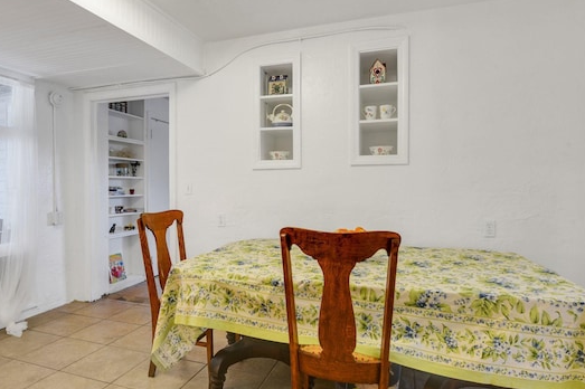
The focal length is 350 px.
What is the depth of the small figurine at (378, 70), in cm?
278.1
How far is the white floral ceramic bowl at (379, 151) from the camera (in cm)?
273.9
